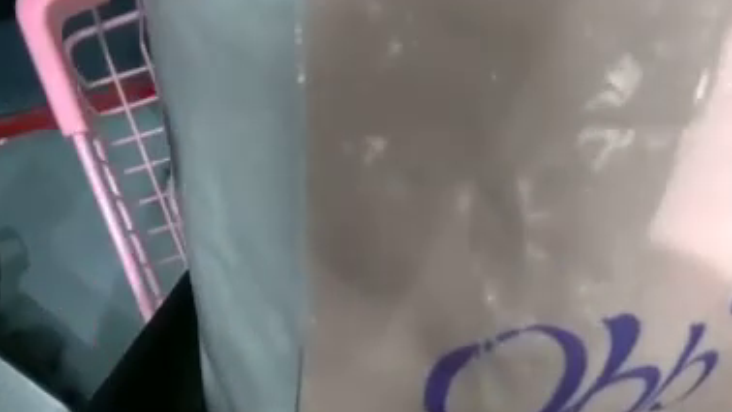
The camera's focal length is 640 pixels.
**Question:** Depth to the surface at (45, 29), please. I need it in cm. Number only.
**Answer:** 33.5

**Question:** Find the depth of the surface at (33, 213). I need it in cm. Number only.
**Answer:** 98.1

**Question:** So how far away from us is the surface at (30, 182) in this picture (cm)? Number only.
**Answer:** 98.0

**Question:** Judge whether the surface at (62, 244) lies more than 70 cm away from the camera.
**Answer:** yes

**Question:** i need the depth for the surface at (53, 202)
I need it in cm. Number only.
**Answer:** 98.6

**Question:** Work out how far the surface at (30, 182) is from the surface at (33, 213). I need it in cm. Number only.
**Answer:** 4.7

**Question:** Please tell me the depth of the surface at (86, 378) as seen from the camera. I need it in cm. Number only.
**Answer:** 99.8

